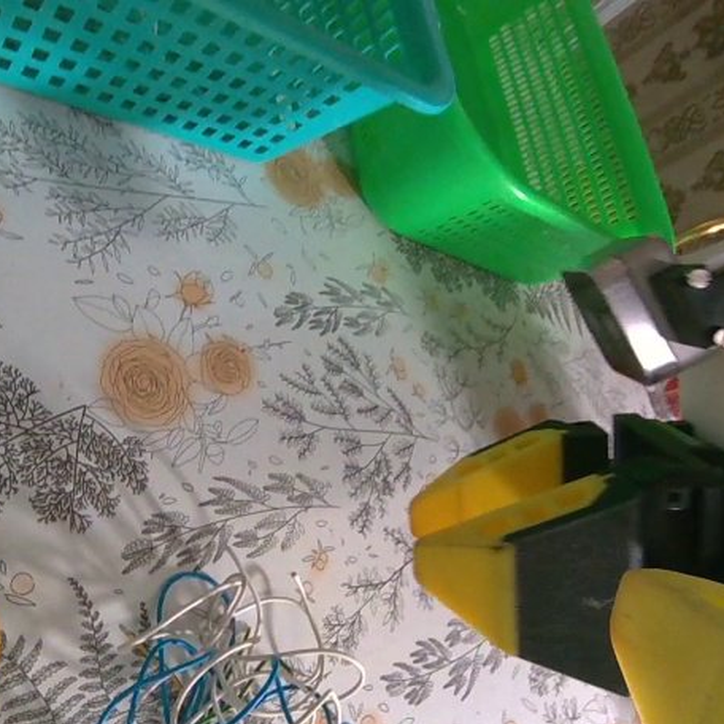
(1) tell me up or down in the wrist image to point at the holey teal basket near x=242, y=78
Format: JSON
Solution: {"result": "up"}
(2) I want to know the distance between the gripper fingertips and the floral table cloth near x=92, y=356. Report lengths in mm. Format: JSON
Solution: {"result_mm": 179}
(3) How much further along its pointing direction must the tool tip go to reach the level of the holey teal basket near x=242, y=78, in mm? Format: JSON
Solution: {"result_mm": 220}
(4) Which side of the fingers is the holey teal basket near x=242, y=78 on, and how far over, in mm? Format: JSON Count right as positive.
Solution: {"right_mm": -23}
